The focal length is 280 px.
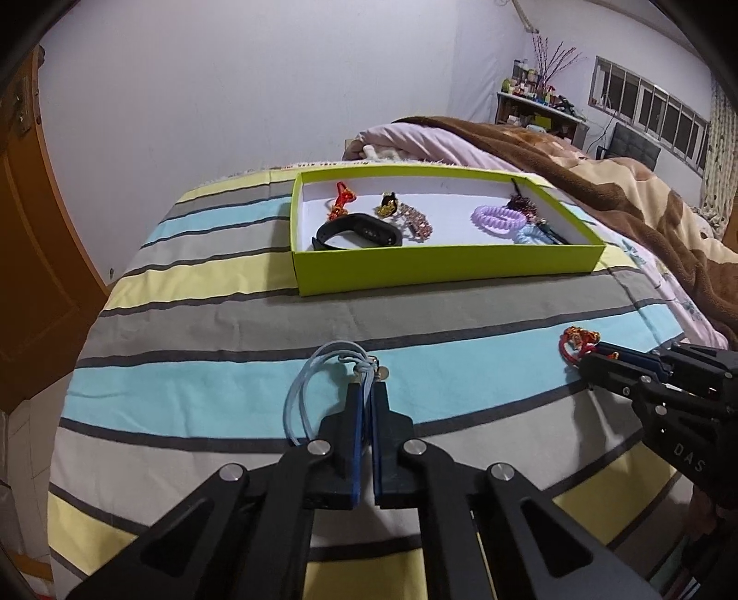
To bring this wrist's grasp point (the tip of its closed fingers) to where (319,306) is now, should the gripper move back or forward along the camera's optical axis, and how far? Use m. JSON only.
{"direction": "forward", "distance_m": 0.043}

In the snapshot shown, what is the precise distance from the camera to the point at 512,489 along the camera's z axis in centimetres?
5.7

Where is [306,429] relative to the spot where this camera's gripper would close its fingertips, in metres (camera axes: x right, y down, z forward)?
(-0.027, 0.018, -0.008)

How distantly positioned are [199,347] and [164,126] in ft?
3.55

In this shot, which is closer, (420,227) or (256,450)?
(256,450)

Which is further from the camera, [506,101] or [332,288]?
[506,101]

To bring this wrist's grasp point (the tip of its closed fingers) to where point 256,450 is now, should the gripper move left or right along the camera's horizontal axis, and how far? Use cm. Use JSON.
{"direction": "left", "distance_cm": 5.0}

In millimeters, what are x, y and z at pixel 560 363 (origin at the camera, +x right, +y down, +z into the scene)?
(125, 29, 148)

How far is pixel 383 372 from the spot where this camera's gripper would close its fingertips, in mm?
13

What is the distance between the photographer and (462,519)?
0.161 ft

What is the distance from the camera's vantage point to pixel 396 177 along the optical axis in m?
0.28

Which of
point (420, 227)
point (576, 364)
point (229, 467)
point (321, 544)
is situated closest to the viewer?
point (229, 467)

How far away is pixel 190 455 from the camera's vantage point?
10.8 centimetres

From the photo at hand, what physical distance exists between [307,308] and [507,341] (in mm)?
126

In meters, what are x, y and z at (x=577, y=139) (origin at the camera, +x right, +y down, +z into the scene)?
(1.636, -1.373, 1.389)

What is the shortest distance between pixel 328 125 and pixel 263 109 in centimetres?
33.6

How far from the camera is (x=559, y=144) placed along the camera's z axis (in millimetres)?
979

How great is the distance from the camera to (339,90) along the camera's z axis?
0.99m

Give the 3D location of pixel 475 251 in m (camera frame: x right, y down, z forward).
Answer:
(0.072, -0.043, 0.172)

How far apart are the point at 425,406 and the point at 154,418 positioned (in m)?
0.15

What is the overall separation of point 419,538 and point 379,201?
280mm

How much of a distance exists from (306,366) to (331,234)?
11.6 cm

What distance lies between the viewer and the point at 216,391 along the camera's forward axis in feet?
0.43

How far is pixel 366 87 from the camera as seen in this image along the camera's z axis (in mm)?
1052

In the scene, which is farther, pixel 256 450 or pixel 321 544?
pixel 256 450

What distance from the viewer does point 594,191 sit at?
47.7 cm

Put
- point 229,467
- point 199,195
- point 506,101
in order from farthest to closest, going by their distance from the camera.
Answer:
1. point 506,101
2. point 199,195
3. point 229,467
